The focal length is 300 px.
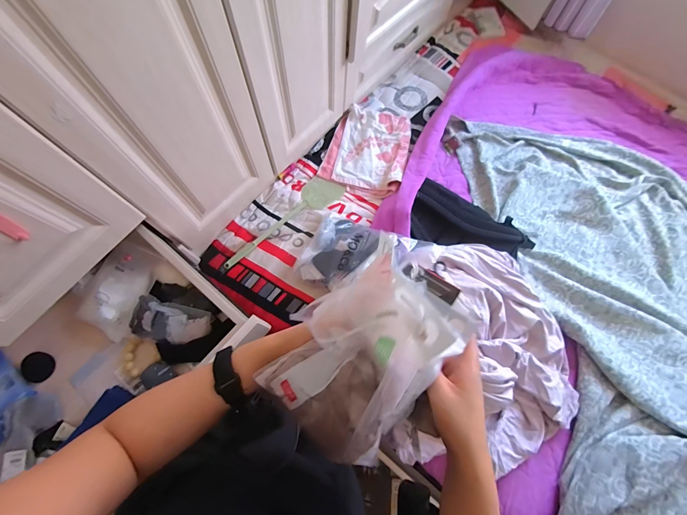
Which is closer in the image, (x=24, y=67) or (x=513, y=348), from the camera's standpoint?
(x=24, y=67)

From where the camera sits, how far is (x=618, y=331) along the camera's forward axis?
0.902 m

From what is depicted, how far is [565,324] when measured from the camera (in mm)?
886

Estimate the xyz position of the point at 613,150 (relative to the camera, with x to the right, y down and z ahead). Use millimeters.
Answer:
(1031, -409, 1129)

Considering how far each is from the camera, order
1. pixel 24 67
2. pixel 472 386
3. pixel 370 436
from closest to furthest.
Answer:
pixel 370 436 < pixel 472 386 < pixel 24 67

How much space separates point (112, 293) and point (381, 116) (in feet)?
3.272

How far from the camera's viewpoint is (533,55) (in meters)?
1.227

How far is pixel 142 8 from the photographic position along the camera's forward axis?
440mm

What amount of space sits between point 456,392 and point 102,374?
78.6 centimetres

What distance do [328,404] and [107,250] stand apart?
0.622 meters

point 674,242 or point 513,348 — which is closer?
point 513,348

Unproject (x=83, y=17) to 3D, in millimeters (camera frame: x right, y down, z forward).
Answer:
(-347, -321, 394)

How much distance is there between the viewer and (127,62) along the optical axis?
46.9 cm

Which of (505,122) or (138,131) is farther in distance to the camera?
(505,122)

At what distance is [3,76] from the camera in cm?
36.7

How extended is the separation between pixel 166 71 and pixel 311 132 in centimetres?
50.7

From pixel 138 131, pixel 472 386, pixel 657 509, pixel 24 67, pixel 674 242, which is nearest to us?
pixel 472 386

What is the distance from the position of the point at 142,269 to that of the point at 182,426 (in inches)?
19.84

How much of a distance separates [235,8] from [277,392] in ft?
2.135

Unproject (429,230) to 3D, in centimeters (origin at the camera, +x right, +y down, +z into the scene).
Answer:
(28.9, -9.1, 98.9)

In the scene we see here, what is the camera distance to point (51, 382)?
2.177 feet

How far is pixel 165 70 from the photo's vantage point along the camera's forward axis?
1.723 feet

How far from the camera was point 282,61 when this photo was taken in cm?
69.8
